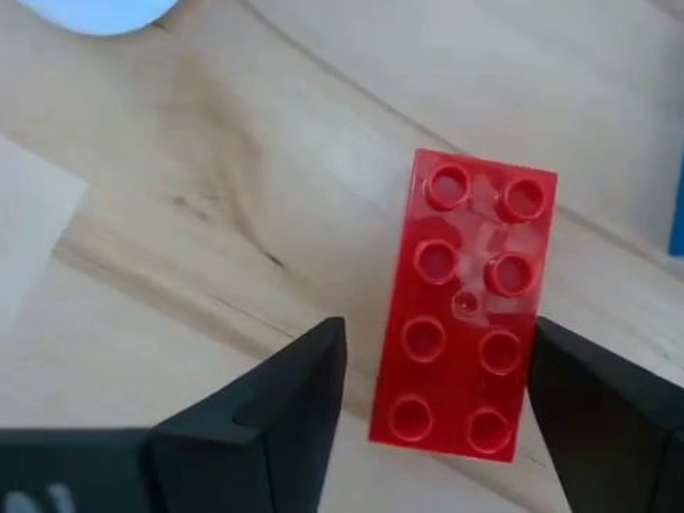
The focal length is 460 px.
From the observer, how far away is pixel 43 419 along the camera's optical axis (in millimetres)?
123

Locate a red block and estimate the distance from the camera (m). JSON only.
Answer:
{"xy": [468, 327], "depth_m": 0.094}

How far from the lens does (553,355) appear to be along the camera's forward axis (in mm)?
85

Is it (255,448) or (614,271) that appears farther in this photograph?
(614,271)

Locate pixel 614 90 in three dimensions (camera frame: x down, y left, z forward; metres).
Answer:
(-0.043, -0.071, 0.112)

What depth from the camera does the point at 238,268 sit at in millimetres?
120

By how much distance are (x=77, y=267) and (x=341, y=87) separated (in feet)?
0.27

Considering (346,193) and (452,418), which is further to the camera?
(346,193)

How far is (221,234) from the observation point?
12.1 centimetres

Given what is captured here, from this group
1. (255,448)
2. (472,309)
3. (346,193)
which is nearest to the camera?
(255,448)

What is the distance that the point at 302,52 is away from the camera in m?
0.12

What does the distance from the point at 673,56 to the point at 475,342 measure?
94mm

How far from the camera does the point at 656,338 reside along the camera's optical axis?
0.356ft

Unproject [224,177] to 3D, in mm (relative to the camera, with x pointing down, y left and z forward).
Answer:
(-20, 30, 122)

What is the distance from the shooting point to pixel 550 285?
4.41 inches

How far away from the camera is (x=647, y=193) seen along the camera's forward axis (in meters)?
0.11

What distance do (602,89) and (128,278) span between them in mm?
131

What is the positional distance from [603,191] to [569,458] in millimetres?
68
